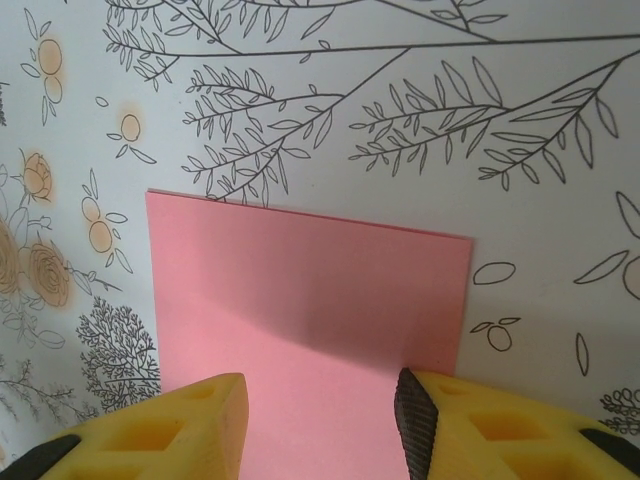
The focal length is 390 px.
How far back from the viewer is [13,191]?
15.6cm

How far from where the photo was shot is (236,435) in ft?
0.270

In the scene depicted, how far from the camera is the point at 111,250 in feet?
0.440

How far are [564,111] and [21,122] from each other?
0.567 feet

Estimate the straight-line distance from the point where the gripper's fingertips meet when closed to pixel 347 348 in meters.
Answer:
0.011

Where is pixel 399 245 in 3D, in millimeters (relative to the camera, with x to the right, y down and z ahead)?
(17, 1, 86)

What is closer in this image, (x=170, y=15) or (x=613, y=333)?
(x=613, y=333)

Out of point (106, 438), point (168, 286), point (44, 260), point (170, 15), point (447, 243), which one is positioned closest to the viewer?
point (106, 438)

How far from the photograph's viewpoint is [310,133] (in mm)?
90

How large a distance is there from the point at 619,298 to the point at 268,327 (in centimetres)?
8.0

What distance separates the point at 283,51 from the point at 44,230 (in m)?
0.124

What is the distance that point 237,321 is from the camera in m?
0.114

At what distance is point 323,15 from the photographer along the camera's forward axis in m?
0.083

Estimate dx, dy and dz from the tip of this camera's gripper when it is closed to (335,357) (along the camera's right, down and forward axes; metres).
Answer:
(0.002, -0.005, 0.007)

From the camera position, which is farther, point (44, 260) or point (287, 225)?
point (44, 260)

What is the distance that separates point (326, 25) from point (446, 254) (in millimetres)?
55

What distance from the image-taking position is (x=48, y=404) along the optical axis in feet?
0.595

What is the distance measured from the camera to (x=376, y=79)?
81 millimetres

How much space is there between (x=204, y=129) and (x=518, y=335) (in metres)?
0.090

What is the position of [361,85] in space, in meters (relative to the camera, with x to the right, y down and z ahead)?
(0.008, -0.033, 0.083)

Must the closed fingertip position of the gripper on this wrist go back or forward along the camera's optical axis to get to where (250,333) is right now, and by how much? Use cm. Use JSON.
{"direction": "forward", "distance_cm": 1.9}

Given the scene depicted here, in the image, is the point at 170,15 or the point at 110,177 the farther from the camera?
the point at 110,177

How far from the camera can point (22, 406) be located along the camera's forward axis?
19.4 centimetres

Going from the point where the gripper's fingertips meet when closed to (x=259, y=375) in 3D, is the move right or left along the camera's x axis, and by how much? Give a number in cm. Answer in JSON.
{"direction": "left", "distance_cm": 2.0}

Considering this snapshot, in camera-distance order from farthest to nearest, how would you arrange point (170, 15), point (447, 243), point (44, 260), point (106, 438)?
point (44, 260)
point (170, 15)
point (447, 243)
point (106, 438)

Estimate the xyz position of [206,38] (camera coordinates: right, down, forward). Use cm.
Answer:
(-3.0, -5.1, 9.8)
